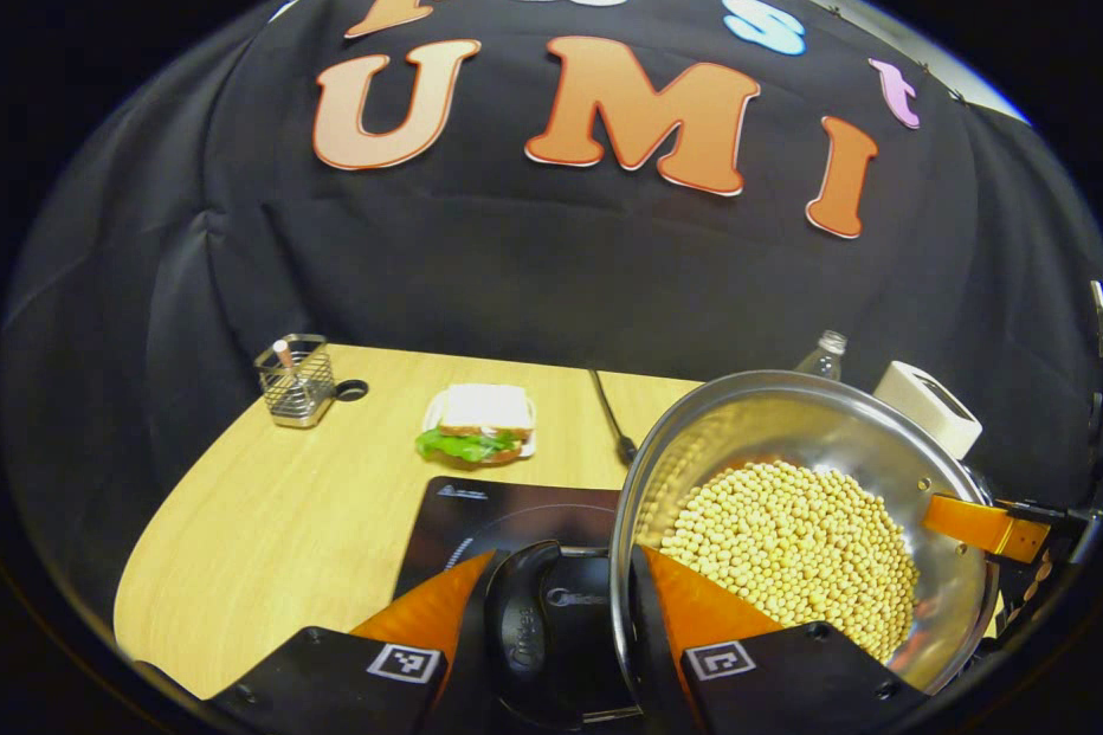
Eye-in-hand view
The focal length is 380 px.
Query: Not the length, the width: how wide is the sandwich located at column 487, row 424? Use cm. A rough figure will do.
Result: about 11 cm
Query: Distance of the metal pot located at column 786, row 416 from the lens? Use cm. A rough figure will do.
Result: about 21 cm
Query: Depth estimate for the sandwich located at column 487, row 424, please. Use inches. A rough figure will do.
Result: about 16 in
